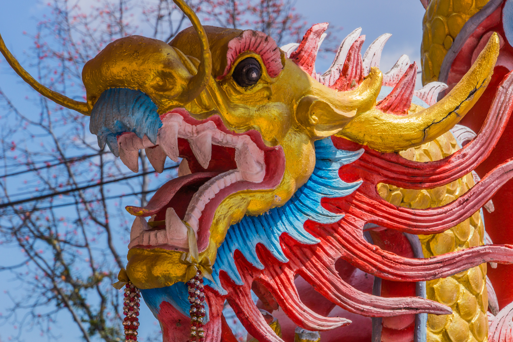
What would a ruler say the dragon head @ (233, 129) is, lengthwise? Tell me briefly.
Looks like 2.7 ft.
Between the dragon head @ (233, 129) and the curved golden horn @ (427, 118), what's the distance? Tell me briefly.
Approximately 1.7 ft.
For this image, determine the depth of the dragon head @ (233, 129). Answer in a sentence.
I'd estimate 5.4 ft.
